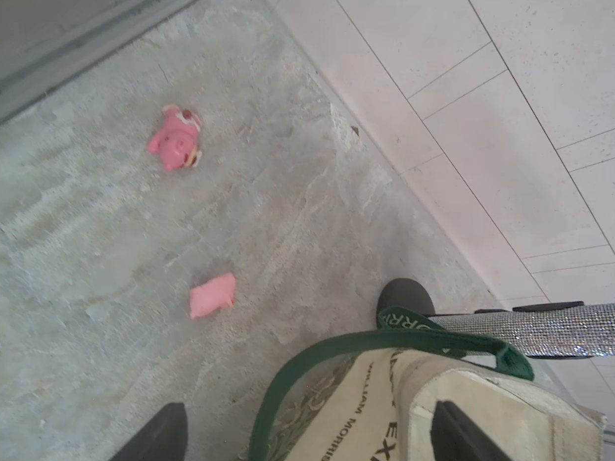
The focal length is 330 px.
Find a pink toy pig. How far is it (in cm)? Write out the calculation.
Position in the image: (173, 142)
Endpoints: (165, 170), (190, 111)
Size in pixels = √((190 − 165)² + (170 − 111)²) = 64 px
Real size ≈ 5.7 cm
Depth = focal length × real size / size in pixels = 330 × 5.7 / 64 = 29.4 cm
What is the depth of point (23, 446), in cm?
22.8
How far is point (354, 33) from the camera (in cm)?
45.9
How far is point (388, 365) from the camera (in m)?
0.254
